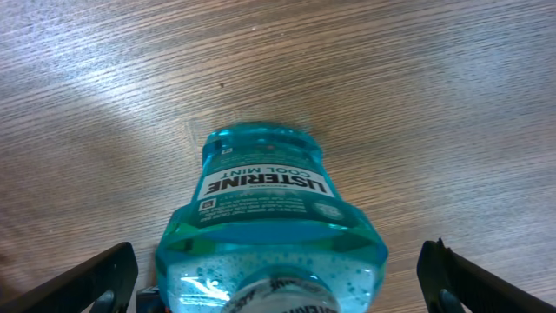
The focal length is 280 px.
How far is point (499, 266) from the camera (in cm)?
27.3
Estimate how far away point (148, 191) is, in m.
0.215
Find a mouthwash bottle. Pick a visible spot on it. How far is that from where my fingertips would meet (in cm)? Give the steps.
Where the fingertips would meet: at (275, 256), depth ≈ 9.5 cm
Mouthwash bottle: at (271, 249), depth ≈ 8.2 cm
Forward = object depth - fingertip depth = 8.2 - 9.5 = -1.3 cm
Right of the fingertips ≈ -0.1 cm
Down from the fingertips ≈ -0.7 cm
Distance = √(forward² + right² + down²) = √((-1.3)² + (-0.1)² + (-0.7)²) = 1.5 cm
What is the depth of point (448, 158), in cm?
22.6
